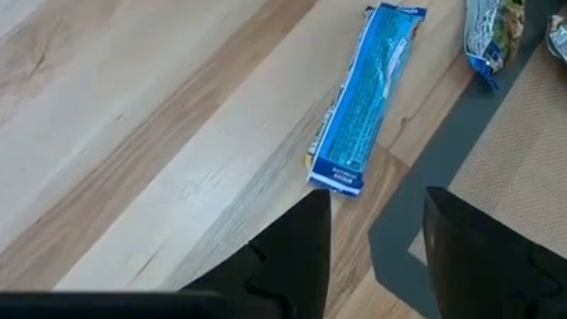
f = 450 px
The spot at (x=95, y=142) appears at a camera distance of 0.281 m.
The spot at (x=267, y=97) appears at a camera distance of 0.289 m.
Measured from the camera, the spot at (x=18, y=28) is 0.298 m away.
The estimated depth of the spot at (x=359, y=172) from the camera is 0.262 m.
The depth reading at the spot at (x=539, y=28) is 0.303 m.
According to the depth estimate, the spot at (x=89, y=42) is 0.296 m from the camera.
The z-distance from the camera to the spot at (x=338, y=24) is 0.302 m.
